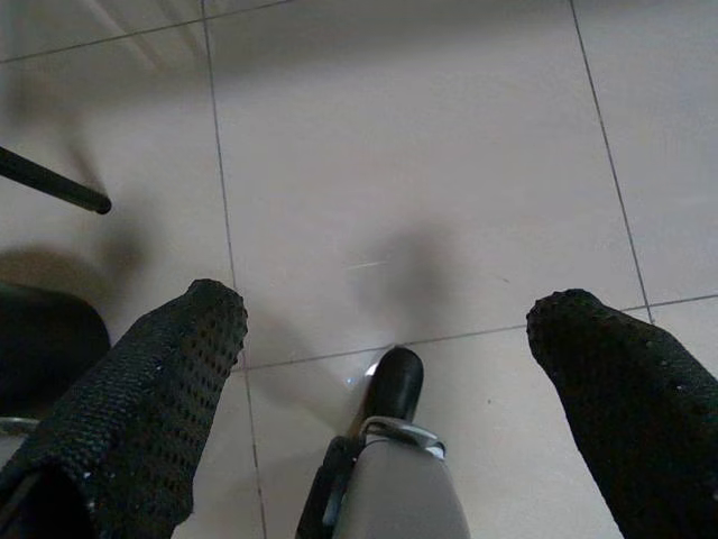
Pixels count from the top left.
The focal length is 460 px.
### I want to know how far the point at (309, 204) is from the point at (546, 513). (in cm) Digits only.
48.5

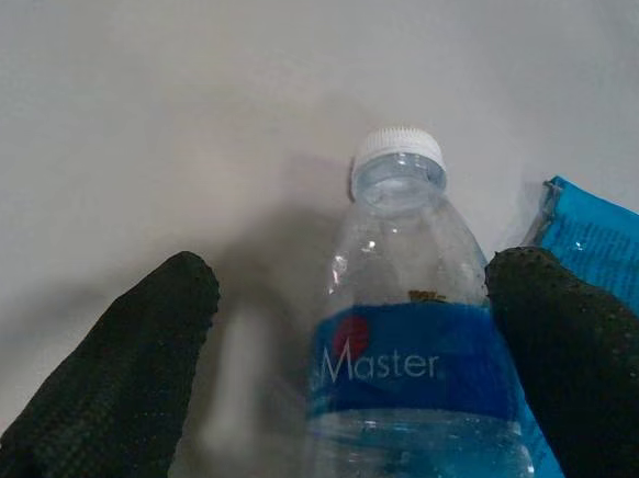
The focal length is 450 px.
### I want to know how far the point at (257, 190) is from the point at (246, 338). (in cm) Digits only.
4.7

